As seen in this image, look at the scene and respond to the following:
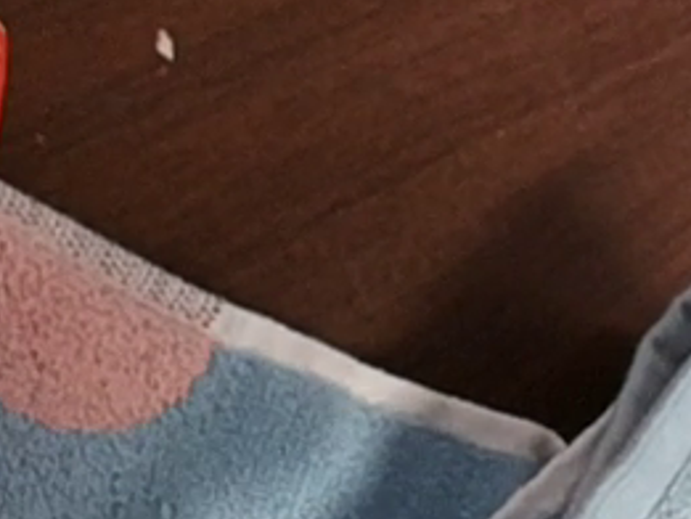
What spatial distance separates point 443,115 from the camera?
0.170 metres

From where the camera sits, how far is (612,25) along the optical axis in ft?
0.630

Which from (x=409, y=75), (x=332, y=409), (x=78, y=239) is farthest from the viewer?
(x=409, y=75)

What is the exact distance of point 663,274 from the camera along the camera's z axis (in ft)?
0.623

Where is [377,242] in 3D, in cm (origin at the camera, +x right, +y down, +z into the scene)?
(0.6, -0.3, 16.1)

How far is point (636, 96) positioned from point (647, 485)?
96 mm

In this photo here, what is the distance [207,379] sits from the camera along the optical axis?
0.440 ft

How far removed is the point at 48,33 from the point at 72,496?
73mm

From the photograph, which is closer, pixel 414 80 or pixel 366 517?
pixel 366 517

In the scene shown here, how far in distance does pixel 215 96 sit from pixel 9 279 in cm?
5.3

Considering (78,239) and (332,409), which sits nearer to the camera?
(78,239)

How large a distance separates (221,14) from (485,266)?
6.9 cm

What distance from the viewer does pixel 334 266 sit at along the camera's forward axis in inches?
6.19

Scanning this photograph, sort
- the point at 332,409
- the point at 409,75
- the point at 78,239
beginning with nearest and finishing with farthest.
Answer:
the point at 78,239 < the point at 332,409 < the point at 409,75

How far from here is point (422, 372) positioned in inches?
6.37

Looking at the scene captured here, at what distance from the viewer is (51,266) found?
0.386 feet

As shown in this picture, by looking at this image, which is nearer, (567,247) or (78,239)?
(78,239)

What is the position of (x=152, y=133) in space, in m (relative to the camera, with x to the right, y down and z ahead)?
(-0.033, -0.021, 0.146)

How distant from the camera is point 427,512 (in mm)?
149

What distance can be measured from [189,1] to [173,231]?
0.133 feet

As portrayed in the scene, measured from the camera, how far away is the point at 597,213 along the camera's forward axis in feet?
0.601

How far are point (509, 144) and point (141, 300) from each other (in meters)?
0.084

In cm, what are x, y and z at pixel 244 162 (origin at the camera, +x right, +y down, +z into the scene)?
(-1.7, -1.6, 15.3)
